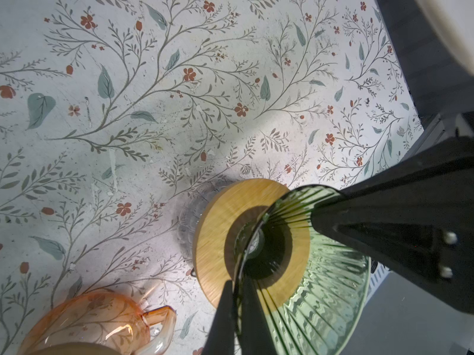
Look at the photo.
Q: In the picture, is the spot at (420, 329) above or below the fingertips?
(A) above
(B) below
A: B
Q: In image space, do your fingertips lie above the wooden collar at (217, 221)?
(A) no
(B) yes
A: A
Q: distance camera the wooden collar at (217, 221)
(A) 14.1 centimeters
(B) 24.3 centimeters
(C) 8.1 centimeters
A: A
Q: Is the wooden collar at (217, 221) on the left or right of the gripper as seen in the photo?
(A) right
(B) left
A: B
